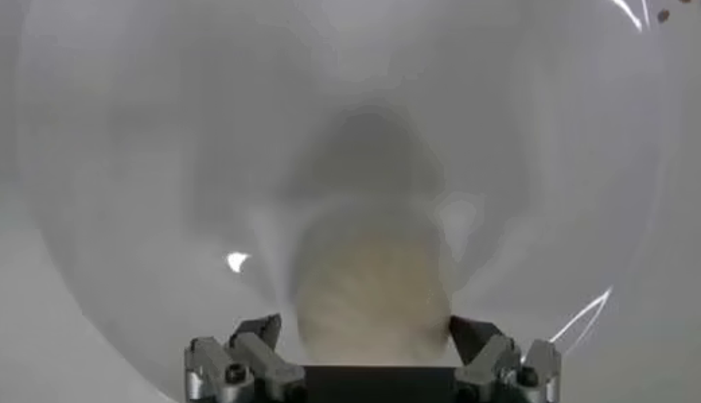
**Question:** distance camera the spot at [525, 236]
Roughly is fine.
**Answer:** approximately 25 centimeters

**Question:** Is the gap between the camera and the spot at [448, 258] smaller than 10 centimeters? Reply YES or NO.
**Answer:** NO

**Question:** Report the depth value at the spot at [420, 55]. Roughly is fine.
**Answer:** approximately 24 centimeters

